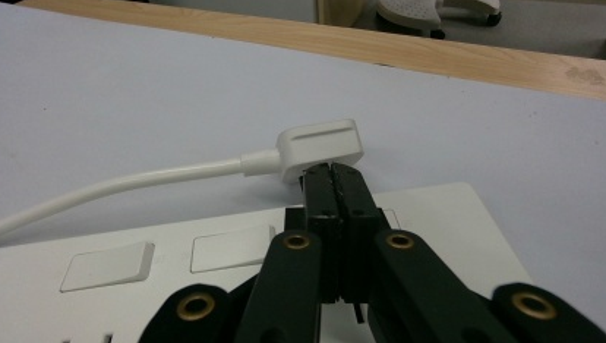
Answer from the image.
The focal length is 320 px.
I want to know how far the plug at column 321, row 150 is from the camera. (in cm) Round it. Estimated at 13 cm.
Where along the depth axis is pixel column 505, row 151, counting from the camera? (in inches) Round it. Around 7 in.
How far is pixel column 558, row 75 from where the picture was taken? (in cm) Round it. Estimated at 25 cm.
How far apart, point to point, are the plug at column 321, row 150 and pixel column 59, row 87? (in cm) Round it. I'd say 24 cm.
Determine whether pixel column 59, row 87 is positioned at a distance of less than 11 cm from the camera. No.
